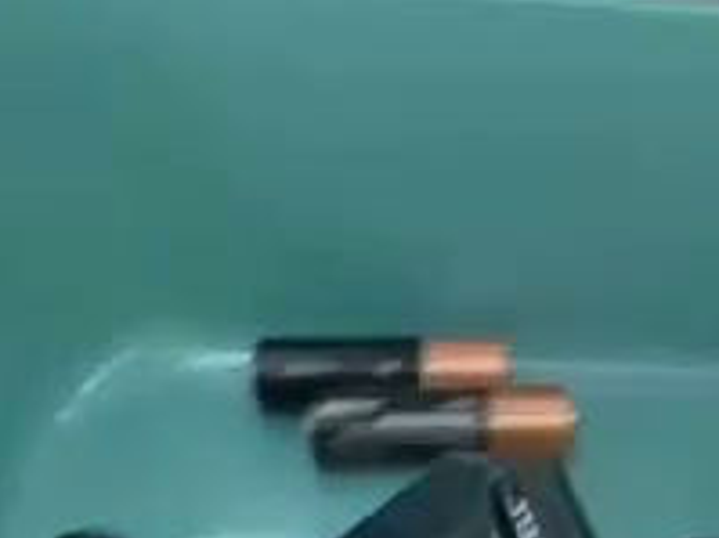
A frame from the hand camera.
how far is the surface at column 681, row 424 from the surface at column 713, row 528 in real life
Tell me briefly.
Close to 2.4 cm.
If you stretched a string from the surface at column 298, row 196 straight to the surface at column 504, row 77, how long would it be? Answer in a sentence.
That's roughly 4.4 cm.
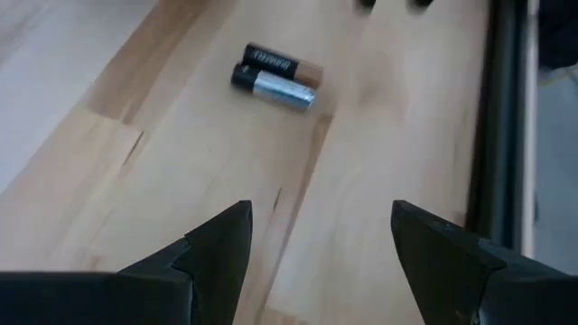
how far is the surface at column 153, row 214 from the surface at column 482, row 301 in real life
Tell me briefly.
Close to 13.6 cm.
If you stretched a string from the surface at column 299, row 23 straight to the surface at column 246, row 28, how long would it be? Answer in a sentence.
That's roughly 3.8 cm.
